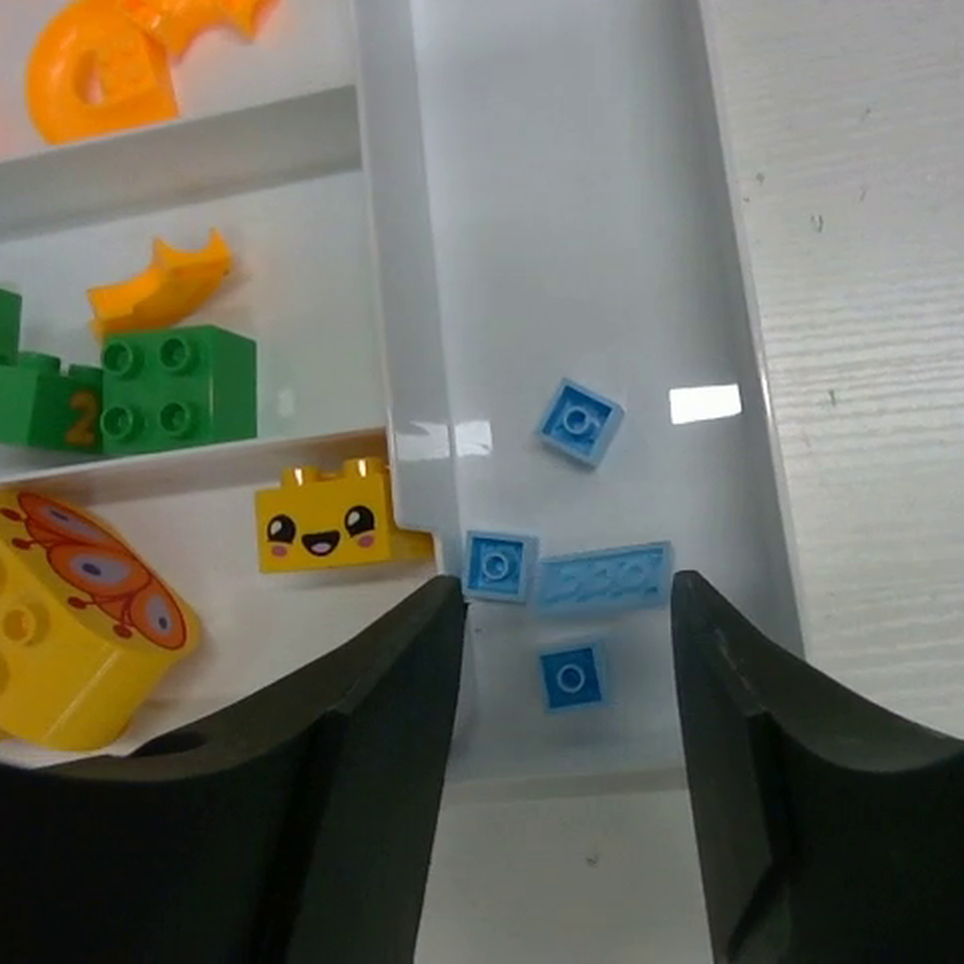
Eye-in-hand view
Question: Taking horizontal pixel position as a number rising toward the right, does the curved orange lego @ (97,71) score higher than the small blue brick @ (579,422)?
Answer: no

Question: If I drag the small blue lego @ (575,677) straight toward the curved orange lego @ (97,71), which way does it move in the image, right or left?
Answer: left

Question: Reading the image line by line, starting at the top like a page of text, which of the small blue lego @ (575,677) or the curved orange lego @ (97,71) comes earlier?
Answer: the curved orange lego

